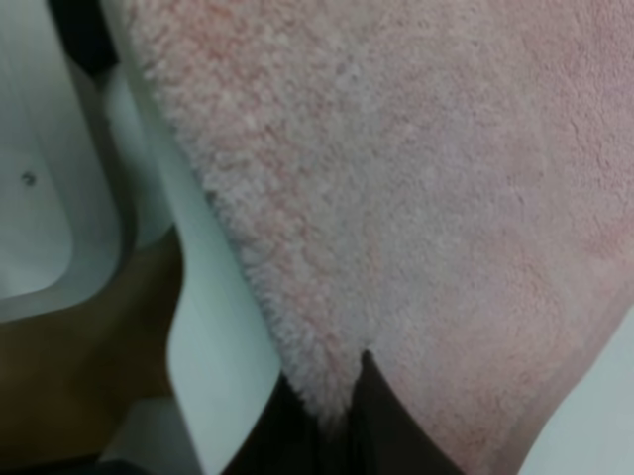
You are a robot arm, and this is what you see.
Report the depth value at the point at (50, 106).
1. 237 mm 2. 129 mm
1

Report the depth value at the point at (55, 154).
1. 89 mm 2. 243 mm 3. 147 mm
2

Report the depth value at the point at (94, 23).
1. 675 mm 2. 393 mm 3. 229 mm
3

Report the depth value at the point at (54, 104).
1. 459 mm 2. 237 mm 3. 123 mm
2

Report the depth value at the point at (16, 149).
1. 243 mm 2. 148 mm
1

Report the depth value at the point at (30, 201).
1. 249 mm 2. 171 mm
1

